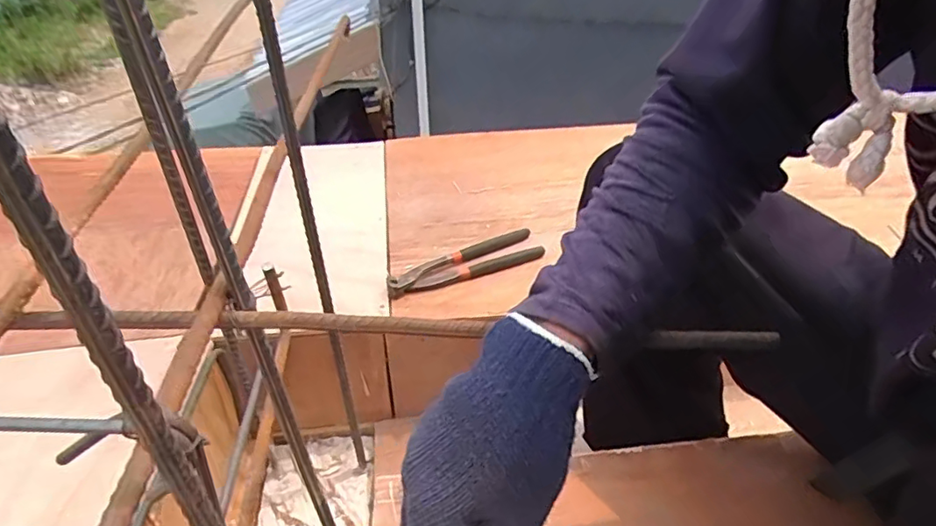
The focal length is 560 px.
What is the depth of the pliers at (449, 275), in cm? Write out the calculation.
Edges: (388, 292), (542, 246)
Real span across the line of sight ≈ 21.7 cm
Apparent span = √((542 - 388)² + (292 - 246)²) = 161 px
Depth = focal length × real span / apparent span = 560 × 21.7 / 161 = 75.5 cm
